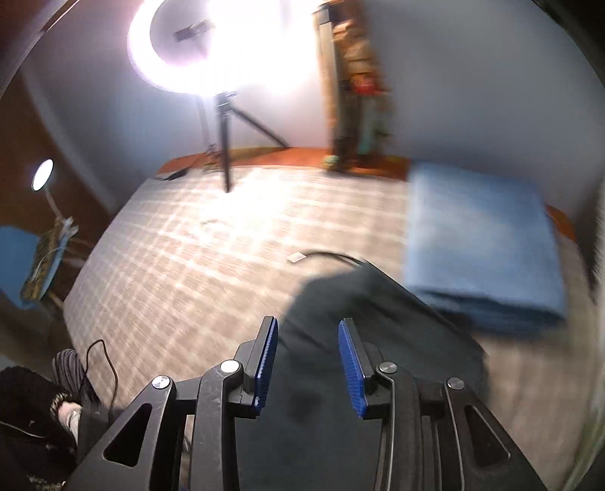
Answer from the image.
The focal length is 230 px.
closest to cam between pixel [464, 265] and pixel [298, 456]?
pixel [298, 456]
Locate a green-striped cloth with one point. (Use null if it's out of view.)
null
How far does the camera sit from the tripod at [224, 126]? (Use null if it's out of view.)
35.8 centimeters
How far is pixel [108, 240] from me, looking through this camera?
45.9 centimeters
